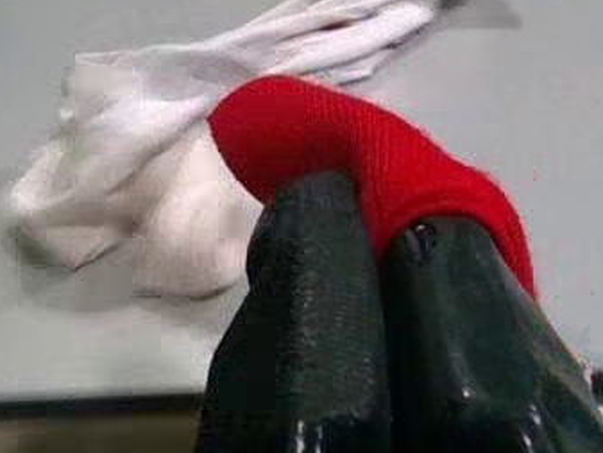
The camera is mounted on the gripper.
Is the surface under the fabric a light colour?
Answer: Yes, it's pale grey.
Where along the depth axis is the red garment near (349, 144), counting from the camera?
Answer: 9 centimeters
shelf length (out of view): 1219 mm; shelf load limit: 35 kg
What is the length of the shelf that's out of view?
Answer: The shelf is 1219 mm long.
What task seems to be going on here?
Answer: Picking up or sorting fabric items
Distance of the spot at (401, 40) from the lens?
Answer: 55 centimeters
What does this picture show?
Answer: Two dark gripper fingers are at a piece of red ribbed fabric, with crumpled white cloth behind it on a pale grey surface.
